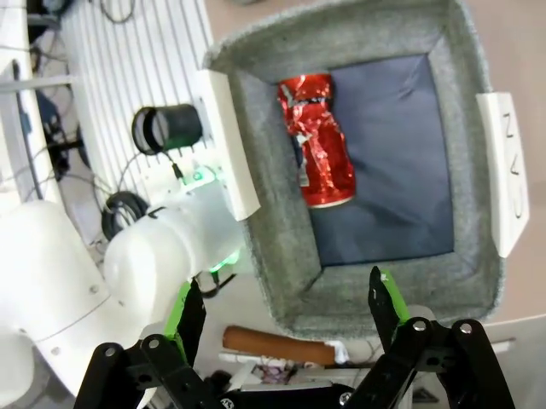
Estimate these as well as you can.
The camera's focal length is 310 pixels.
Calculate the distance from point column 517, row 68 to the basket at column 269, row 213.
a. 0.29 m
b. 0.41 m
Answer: a
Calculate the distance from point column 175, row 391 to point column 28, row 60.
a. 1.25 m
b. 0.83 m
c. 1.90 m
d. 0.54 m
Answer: b
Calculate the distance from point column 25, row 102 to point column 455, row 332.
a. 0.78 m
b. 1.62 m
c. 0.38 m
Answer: a
